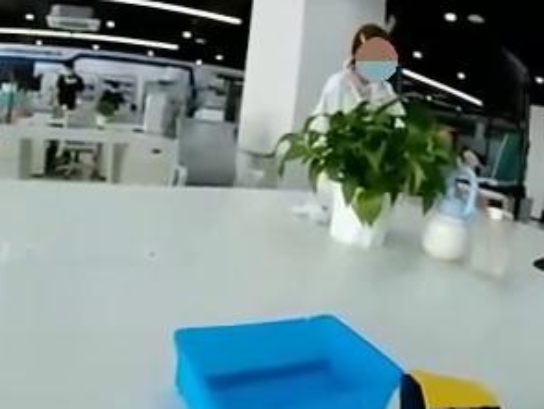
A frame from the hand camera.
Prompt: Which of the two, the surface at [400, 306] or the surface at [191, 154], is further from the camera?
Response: surface at [191, 154]

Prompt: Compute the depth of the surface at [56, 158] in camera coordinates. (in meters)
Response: 4.3

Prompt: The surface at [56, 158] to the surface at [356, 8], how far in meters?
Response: 3.8

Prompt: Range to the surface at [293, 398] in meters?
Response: 0.3

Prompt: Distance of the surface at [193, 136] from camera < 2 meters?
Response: no

